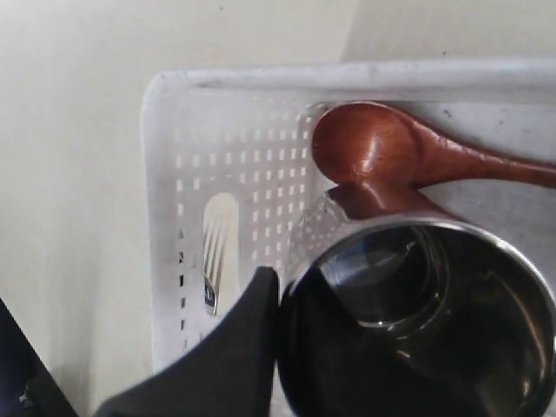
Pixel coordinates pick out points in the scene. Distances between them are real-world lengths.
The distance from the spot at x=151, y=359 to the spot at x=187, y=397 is 33 centimetres.
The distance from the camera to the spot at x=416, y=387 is 6 centimetres.
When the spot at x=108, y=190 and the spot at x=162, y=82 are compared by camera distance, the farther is the spot at x=108, y=190.
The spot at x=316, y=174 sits 20 centimetres from the camera.
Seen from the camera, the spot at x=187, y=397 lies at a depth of 6 centimetres.
